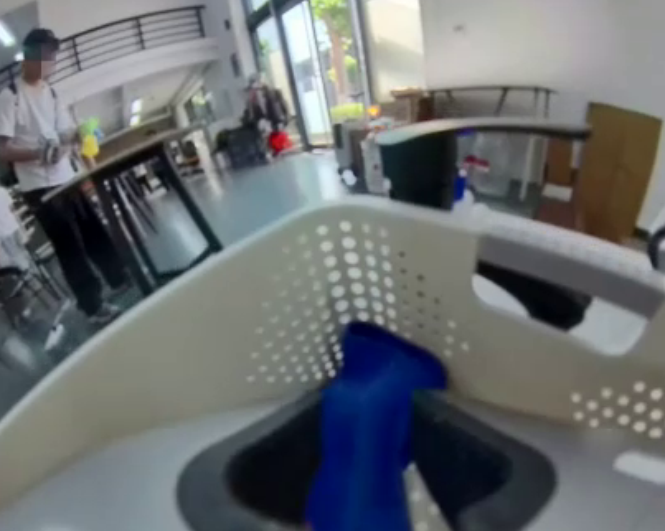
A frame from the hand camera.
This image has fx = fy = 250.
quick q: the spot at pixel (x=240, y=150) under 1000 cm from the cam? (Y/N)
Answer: Y
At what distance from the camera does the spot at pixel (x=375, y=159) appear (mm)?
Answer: 1736 mm
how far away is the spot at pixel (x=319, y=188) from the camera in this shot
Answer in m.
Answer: 2.291 m
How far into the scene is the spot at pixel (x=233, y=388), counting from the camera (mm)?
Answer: 129 mm
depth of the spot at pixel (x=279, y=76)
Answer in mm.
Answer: 3612 mm
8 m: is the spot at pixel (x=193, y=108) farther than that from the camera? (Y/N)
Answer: N
